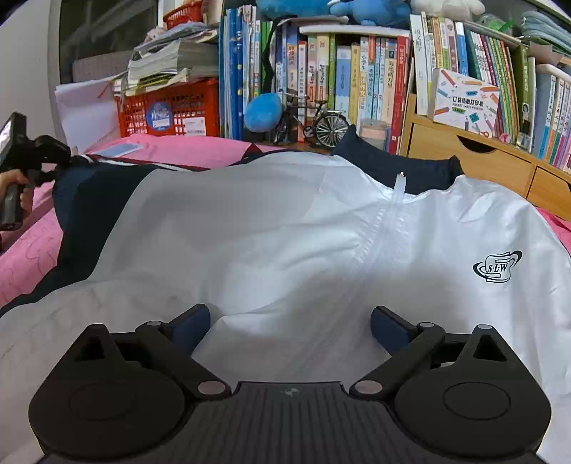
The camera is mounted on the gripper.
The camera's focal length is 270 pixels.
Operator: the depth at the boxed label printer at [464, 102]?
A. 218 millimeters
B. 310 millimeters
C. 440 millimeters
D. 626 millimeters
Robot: B.
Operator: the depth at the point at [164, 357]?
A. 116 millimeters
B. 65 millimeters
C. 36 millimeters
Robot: B.
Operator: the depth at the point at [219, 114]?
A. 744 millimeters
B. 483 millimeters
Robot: B.
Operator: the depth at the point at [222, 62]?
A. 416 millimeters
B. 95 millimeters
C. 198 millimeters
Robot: A.
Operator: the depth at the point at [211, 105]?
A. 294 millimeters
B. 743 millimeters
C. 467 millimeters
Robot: C.
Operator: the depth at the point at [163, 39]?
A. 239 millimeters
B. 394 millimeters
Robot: B.
